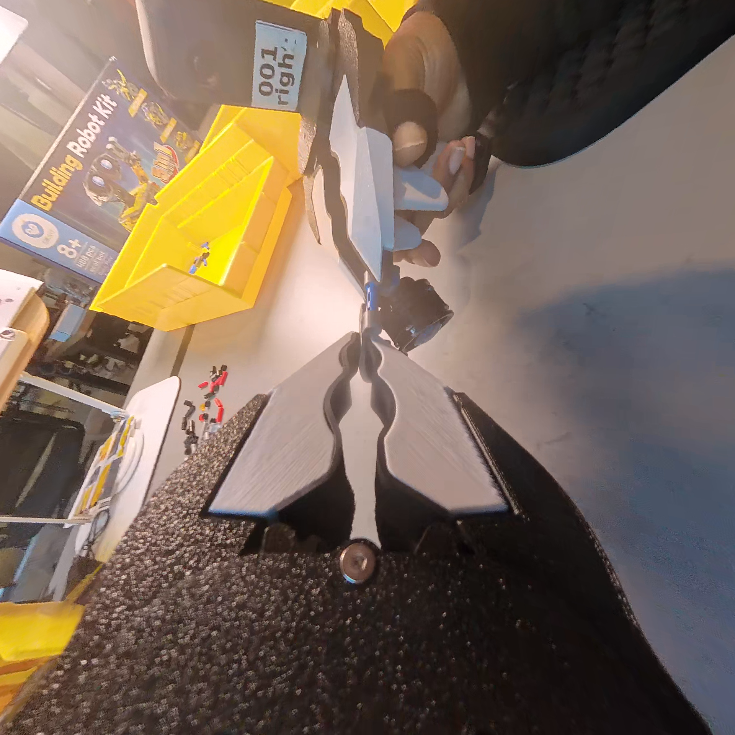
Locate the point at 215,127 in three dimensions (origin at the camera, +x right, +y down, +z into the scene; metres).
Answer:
(-0.216, -0.340, 0.438)

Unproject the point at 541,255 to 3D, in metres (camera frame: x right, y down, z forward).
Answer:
(0.106, -0.068, 0.188)

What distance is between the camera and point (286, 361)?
30.1cm

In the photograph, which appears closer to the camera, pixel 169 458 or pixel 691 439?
pixel 691 439

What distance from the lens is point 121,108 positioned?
0.482 meters

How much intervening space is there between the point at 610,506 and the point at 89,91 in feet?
2.575

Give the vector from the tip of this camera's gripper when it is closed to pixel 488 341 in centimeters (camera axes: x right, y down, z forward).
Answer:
(7.3, -0.1, 3.4)

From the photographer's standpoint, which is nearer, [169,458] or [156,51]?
[156,51]

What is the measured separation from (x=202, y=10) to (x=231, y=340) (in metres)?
0.290

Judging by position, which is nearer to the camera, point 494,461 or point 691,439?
point 494,461

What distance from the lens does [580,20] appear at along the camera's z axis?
0.197 m

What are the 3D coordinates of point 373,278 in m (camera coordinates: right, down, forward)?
(0.002, -0.038, 0.130)

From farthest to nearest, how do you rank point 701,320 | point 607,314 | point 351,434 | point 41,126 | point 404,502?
point 41,126 → point 351,434 → point 607,314 → point 701,320 → point 404,502

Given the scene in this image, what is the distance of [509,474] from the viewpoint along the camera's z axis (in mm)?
72

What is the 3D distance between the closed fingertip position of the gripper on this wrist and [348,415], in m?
0.093

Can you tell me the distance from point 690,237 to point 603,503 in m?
0.132

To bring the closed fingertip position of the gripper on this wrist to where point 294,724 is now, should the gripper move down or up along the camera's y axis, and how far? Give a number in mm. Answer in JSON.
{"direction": "down", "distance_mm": 57}

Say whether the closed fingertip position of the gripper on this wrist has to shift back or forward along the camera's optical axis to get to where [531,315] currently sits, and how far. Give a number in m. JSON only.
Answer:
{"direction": "forward", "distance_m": 0.025}

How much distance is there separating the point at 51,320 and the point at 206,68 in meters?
2.008

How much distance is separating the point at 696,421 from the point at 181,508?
0.180 meters

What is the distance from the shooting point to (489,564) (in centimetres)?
5.2

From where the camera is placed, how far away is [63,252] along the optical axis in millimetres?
478

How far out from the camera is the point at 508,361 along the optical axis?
0.577 feet

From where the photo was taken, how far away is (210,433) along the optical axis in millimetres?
326

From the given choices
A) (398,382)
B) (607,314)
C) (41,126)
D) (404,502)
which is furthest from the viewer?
(41,126)

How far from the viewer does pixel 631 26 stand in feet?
0.607

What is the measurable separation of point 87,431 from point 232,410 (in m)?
3.654
